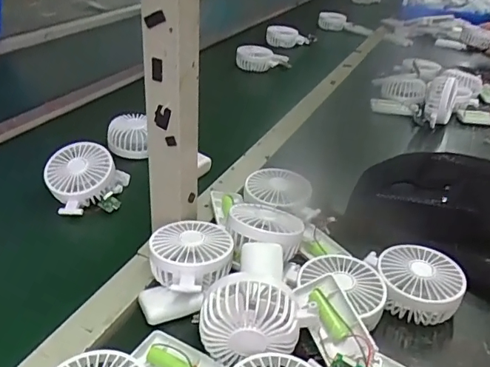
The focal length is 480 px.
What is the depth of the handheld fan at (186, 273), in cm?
50.2
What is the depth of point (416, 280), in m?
0.483
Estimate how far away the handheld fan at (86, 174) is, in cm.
65.0
